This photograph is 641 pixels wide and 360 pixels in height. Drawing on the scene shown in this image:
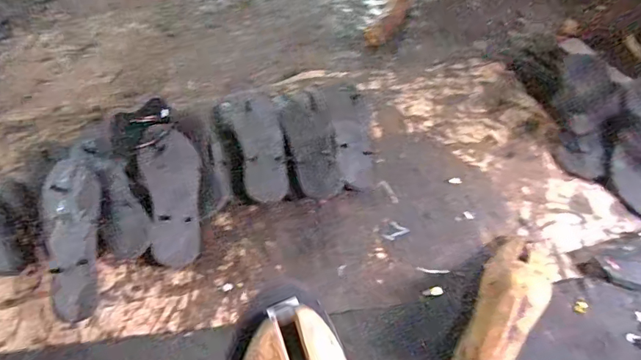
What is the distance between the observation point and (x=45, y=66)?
3.310ft

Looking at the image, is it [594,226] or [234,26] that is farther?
[234,26]

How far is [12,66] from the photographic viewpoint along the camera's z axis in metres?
1.01

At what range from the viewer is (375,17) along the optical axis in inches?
41.51

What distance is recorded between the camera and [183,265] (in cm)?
67.1

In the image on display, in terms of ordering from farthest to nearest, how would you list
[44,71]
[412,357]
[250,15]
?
1. [250,15]
2. [44,71]
3. [412,357]

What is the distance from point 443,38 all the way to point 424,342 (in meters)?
0.69

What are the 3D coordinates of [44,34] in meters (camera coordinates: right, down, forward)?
(-0.702, -0.371, 1.086)

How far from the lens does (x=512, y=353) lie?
1.729ft

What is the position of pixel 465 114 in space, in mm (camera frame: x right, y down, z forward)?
(276, -125, 851)

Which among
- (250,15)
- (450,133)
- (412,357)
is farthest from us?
(250,15)

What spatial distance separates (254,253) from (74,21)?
2.853ft

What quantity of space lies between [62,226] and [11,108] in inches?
18.48

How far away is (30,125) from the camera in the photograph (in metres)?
0.88

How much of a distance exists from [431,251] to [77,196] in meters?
0.54

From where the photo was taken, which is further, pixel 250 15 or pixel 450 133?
pixel 250 15

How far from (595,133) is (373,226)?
469mm

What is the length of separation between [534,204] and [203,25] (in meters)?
0.88

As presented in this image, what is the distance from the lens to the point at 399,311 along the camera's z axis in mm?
621

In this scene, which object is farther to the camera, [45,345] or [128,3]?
[128,3]

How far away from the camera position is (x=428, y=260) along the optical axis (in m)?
0.67

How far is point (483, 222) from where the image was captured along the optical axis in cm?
70.4

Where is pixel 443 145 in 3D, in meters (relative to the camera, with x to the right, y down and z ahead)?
(0.223, -0.063, 0.806)
